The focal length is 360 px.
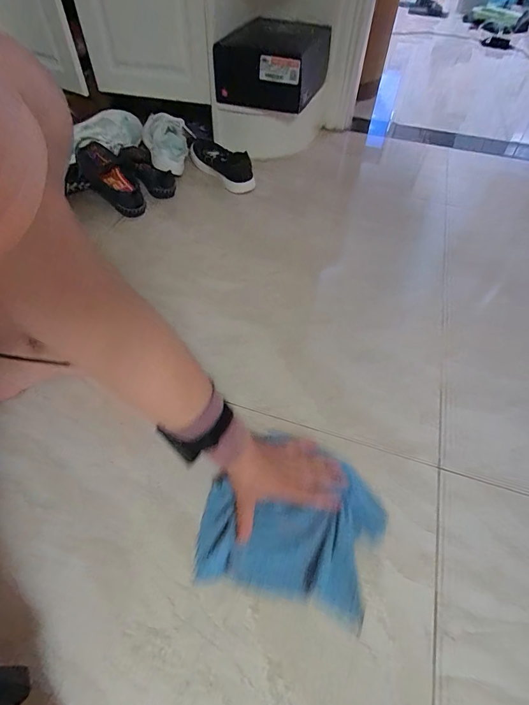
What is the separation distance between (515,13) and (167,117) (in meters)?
2.119

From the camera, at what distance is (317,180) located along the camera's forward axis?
3.326ft

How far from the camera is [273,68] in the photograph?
0.904 metres

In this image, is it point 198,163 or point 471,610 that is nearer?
point 471,610

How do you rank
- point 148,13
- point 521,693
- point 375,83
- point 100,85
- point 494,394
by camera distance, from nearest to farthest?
point 521,693
point 494,394
point 148,13
point 100,85
point 375,83

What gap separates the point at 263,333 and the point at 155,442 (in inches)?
11.00

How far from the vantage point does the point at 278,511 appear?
48.1 centimetres

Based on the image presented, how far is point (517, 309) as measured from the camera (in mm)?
717

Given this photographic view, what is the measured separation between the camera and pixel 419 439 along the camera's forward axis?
555mm

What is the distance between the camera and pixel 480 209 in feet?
3.608

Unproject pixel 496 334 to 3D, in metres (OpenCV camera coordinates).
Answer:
(0.438, -0.033, 0.679)

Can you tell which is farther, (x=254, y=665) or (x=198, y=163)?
(x=198, y=163)

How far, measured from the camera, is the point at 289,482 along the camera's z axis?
49.9 cm

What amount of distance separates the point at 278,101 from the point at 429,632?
113.2 centimetres

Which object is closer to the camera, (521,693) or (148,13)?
(521,693)

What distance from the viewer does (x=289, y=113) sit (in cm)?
99.2

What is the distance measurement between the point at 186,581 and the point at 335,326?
1.574ft

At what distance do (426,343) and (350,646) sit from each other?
0.482 metres

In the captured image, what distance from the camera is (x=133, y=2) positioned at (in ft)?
2.999

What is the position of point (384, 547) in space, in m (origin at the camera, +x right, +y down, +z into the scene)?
(0.157, 0.255, 0.470)

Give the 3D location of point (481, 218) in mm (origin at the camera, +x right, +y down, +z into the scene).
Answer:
(658, -405, 1093)

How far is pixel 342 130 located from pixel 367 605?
4.350 feet

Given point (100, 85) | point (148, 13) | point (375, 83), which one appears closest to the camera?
point (148, 13)
